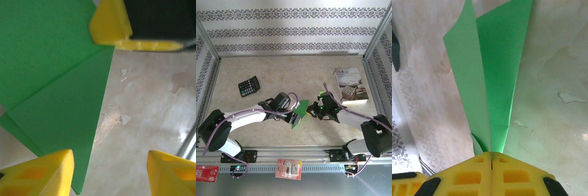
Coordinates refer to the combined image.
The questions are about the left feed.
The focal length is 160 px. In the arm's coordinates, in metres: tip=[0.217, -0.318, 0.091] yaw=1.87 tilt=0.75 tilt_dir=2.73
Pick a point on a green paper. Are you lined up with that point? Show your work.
Green paper: pixel (50, 80)
Going straight down, the gripper lands at: (82, 145)
Error right in the picture ≈ -0.028 m
Error up in the picture ≈ 0.051 m
Picture right, in the arm's axes = (cos(yaw), sin(yaw)) = (cos(1.87), sin(1.87)) = (-0.295, 0.956)
Picture up, in the arm's axes = (-sin(yaw), cos(yaw)) = (-0.956, -0.295)
Move = error right × picture right + error up × picture up = -0.028 × (-0.295, 0.956) + 0.051 × (-0.956, -0.295) = (-0.040, -0.042) m
Goal = tip + move = (0.217, -0.318) + (-0.040, -0.042) = (0.177, -0.360) m
Length of the move = √((-0.040)² + (-0.042)²) = 0.058 m
Lined up (within 0.02 m)? 0.058 ≥ 0.02, so no
